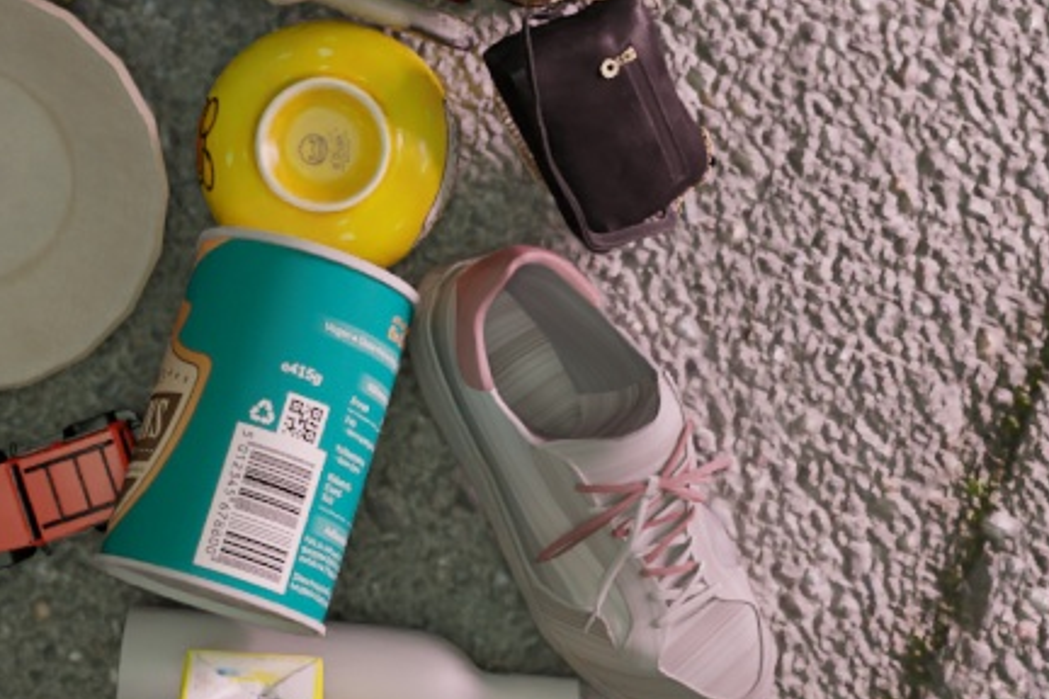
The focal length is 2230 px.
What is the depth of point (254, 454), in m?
0.879
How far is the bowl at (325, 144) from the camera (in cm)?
96.6
